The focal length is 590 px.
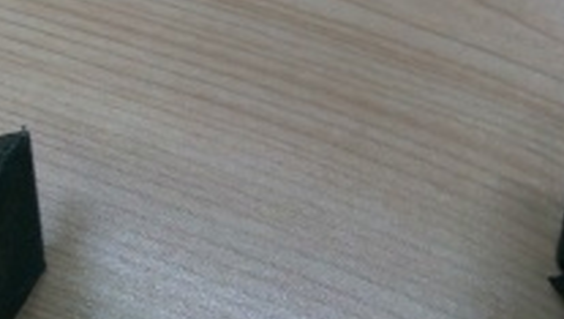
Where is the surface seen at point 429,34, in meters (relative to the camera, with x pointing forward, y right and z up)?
(0.120, 0.030, 0.026)

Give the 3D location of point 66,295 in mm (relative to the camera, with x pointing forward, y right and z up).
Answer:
(96, -35, -22)

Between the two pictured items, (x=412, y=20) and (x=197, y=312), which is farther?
(x=412, y=20)

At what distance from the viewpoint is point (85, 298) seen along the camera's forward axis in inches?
3.77

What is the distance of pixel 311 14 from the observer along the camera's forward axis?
121 millimetres

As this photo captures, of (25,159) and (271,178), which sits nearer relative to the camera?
(25,159)

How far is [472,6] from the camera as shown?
0.405 ft

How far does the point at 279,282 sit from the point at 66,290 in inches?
1.37

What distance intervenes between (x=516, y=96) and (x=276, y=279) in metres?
0.058

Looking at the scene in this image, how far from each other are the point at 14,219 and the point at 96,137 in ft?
0.107

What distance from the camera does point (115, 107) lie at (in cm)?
11.0

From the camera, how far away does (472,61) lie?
11.8cm

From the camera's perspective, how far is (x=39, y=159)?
0.105 m

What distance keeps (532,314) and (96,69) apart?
8.9cm

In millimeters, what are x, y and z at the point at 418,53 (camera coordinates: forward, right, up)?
(118, 27, 21)

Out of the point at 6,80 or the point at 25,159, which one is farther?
the point at 6,80

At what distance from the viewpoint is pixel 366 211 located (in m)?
0.104

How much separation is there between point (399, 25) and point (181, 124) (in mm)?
49

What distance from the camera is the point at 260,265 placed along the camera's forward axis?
0.099 metres

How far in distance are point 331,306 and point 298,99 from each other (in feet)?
0.126

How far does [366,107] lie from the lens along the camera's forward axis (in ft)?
0.369
